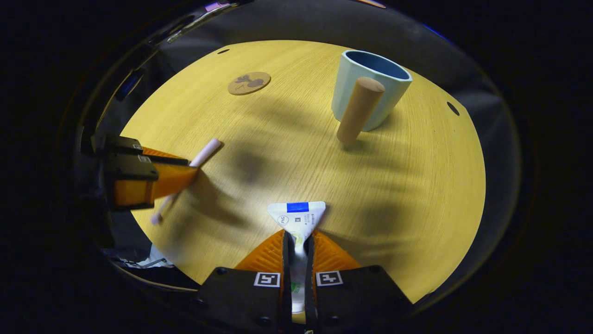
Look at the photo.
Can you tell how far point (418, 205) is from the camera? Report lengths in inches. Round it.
about 5 inches
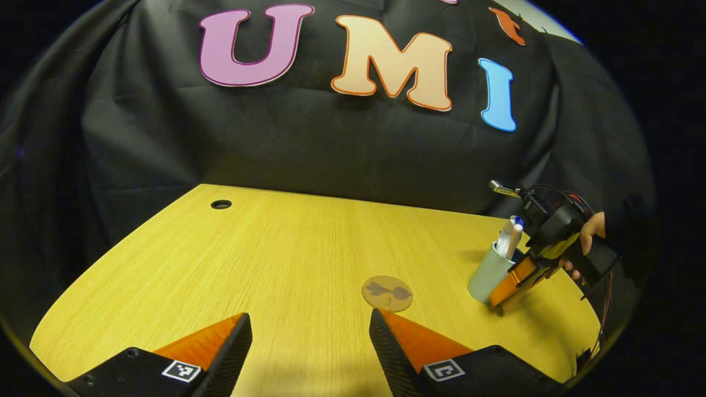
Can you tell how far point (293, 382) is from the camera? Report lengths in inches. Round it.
about 6 inches
